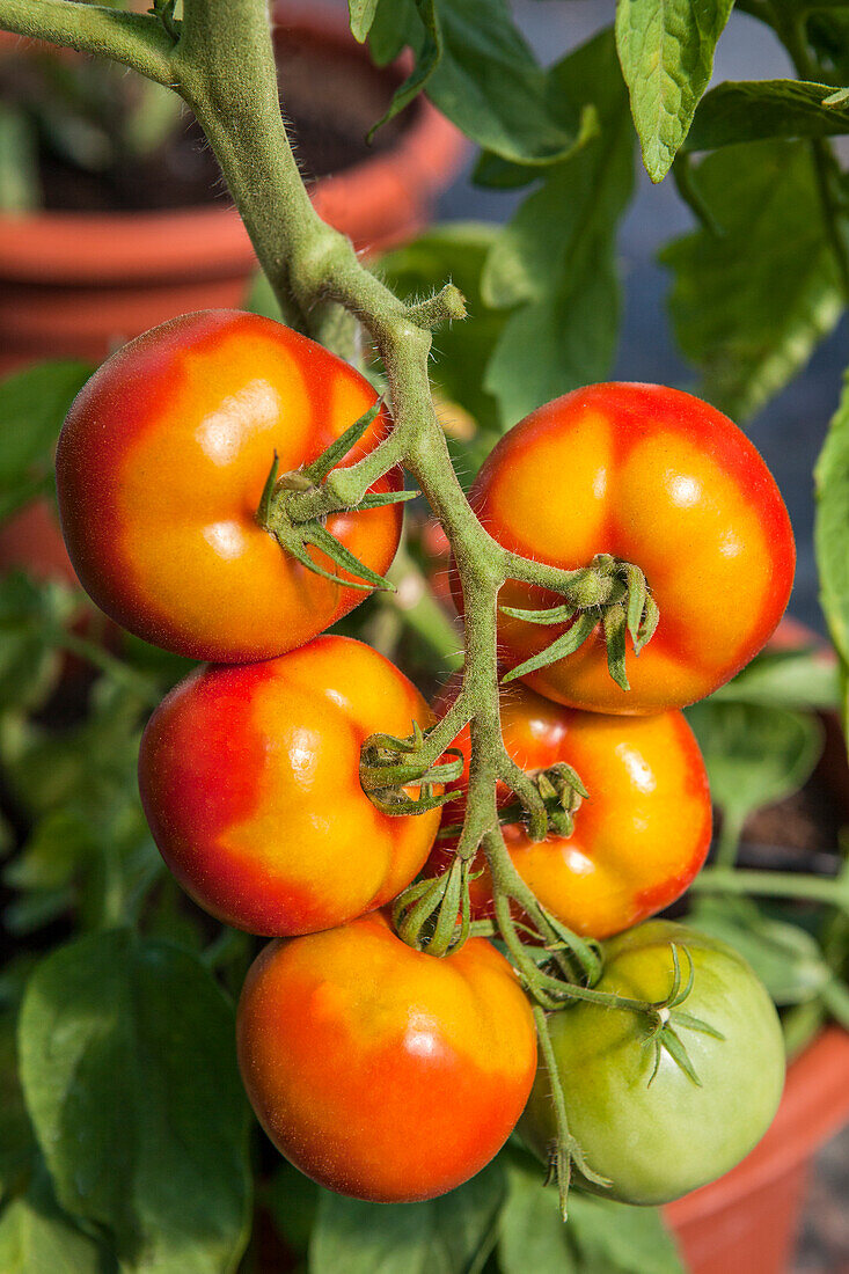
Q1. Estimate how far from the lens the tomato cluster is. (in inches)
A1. 13 in

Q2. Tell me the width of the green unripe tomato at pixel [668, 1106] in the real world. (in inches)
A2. 2 in

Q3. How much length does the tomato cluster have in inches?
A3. 7 in

